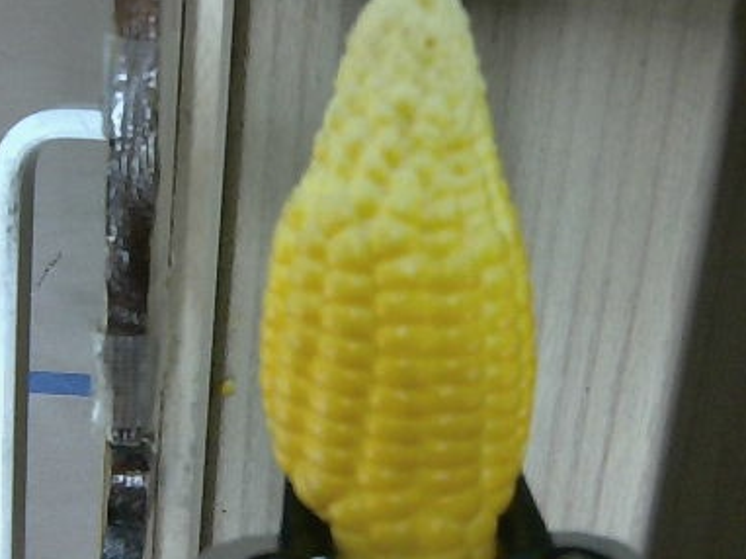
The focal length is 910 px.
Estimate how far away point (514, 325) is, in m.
0.117
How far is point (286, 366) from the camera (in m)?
0.123
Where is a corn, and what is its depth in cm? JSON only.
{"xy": [397, 329], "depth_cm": 11.3}
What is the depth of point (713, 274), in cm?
26.1
